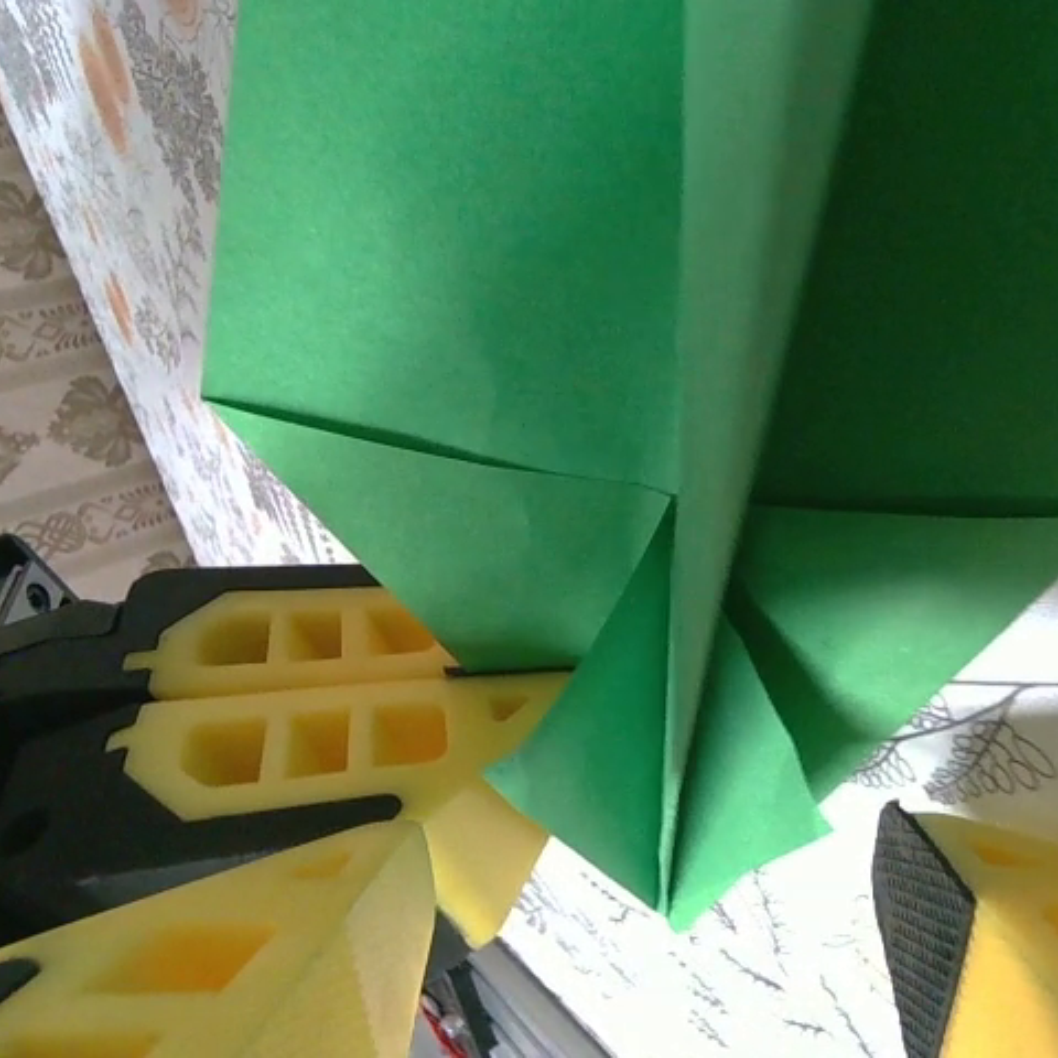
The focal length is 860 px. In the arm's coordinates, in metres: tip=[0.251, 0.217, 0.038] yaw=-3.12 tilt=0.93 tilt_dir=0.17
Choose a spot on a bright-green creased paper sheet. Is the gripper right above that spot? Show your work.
Bright-green creased paper sheet: pixel (635, 408)
Spot straight below the gripper: (704, 827)
Offset right in the picture ≈ -0.020 m
Offset up in the picture ≈ 0.042 m
Picture right, in the arm's axes = (cos(yaw), sin(yaw)) = (cos(-3.12), sin(-3.12)) = (-1.000, -0.022)
Picture up, in the arm's axes = (-sin(yaw), cos(yaw)) = (0.022, -1.000)
Move = offset right × picture right + offset up × picture up = -0.020 × (-1.000, -0.022) + 0.042 × (0.022, -1.000) = (0.021, -0.042) m
New position = tip + move = (0.251, 0.217) + (0.021, -0.042) = (0.272, 0.175) m
Distance to move = √(0.021² + (-0.042)²) = 0.047 m
Lined up (within 0.02 m)? 0.047 ≥ 0.02, so no
